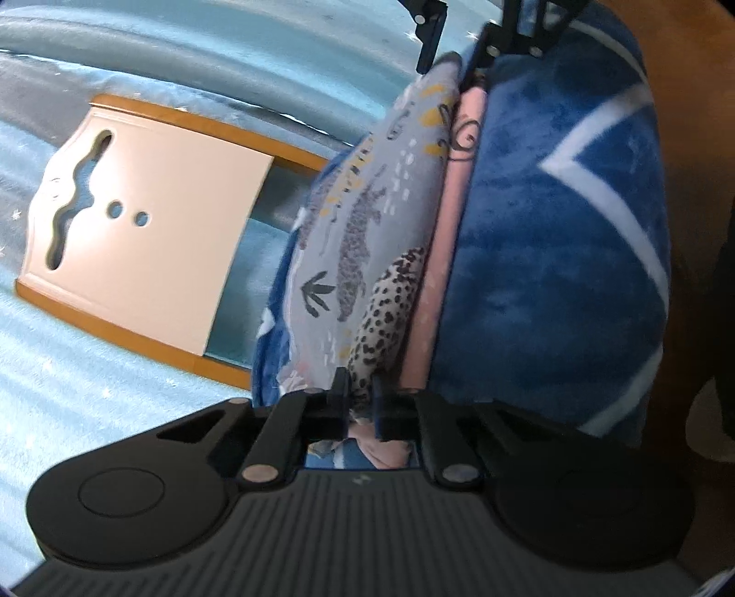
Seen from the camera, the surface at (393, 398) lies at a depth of 102 mm.
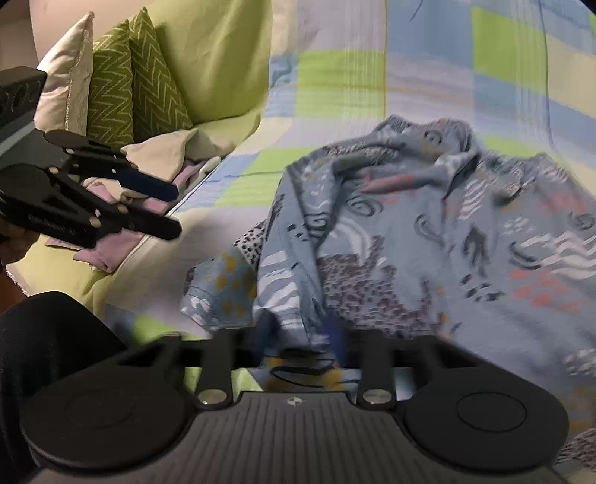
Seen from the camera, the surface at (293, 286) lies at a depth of 131 mm.
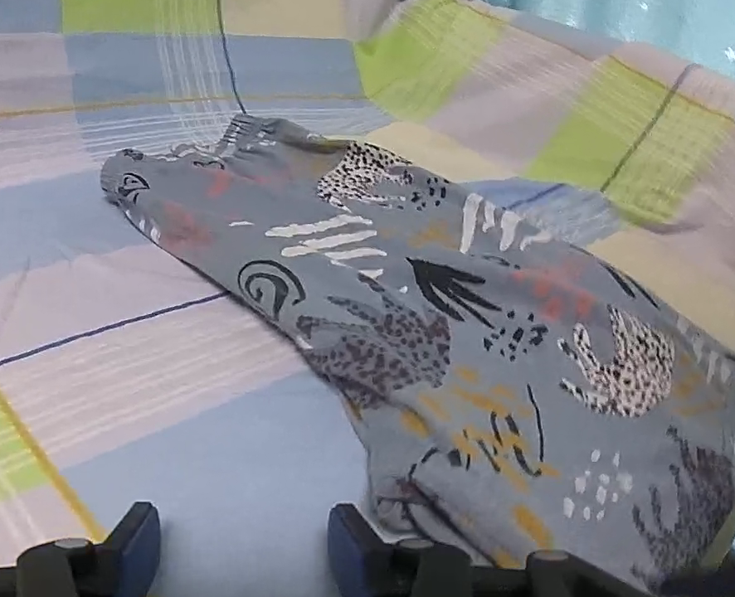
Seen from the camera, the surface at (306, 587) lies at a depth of 164 mm.
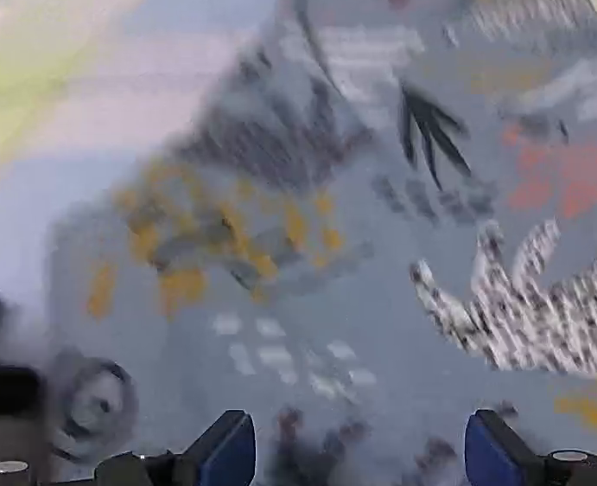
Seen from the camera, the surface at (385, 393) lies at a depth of 171 mm.
